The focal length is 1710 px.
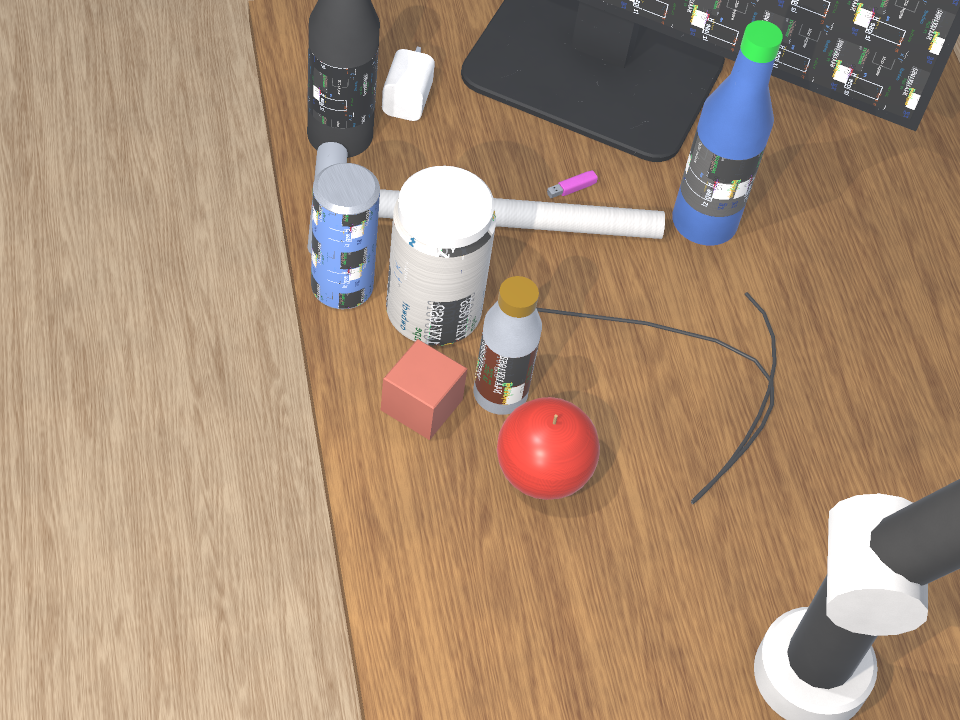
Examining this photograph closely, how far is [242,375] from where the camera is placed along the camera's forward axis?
219.5 centimetres

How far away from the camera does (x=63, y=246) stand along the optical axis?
2.285 meters

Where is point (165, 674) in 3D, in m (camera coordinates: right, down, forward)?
(-0.359, 0.359, 1.955)

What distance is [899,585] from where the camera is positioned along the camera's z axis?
1.100m

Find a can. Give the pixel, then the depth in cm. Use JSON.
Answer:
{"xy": [344, 235], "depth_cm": 135.9}

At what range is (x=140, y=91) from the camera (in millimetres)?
2454

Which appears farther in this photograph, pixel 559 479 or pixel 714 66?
pixel 714 66

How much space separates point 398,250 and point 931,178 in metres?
0.547

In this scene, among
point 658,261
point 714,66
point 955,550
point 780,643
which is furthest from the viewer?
point 714,66

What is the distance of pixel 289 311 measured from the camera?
225.9 cm

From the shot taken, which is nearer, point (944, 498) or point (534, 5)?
point (944, 498)

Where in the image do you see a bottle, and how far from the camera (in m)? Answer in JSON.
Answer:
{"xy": [729, 143], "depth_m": 1.413}

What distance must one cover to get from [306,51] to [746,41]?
1.503 ft

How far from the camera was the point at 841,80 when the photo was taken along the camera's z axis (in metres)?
1.507

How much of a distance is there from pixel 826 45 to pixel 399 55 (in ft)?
1.254

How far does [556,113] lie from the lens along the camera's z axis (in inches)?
62.28

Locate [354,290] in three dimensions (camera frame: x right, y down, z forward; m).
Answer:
(-0.104, -0.058, 1.422)

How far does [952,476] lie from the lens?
140.7cm

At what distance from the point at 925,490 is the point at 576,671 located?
1.114 ft
